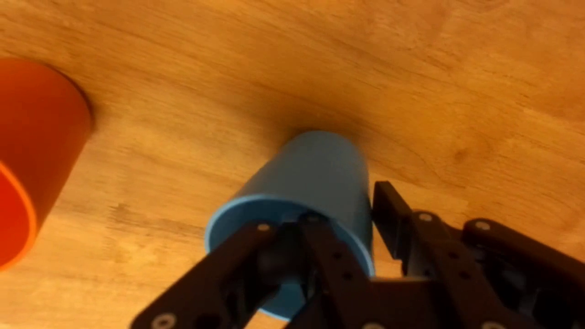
The direct distance between the blue cup at <315, 171> and the orange-red cup at <43, 109> works out to 4.9 inches.
A string stretched from the spot at pixel <140, 300> to the spot at pixel <29, 88> would measure 7.9 inches.
The range from the camera to the blue cup at <315, 171> is 6.1 inches.
Between the spot at pixel <116, 78> and the orange-red cup at <43, 109>, the one closer to the camera is the orange-red cup at <43, 109>.
The z-distance from the camera to the spot at pixel <51, 225> is 9.1 inches.
Comparing the spot at pixel <332, 166> with the spot at pixel <26, 267>, the object at greater depth is the spot at pixel <26, 267>.
The camera's distance to the spot at pixel <140, 300> comes out to 11.1 inches.
The spot at pixel <501, 176> sits 9.7 inches from the camera.
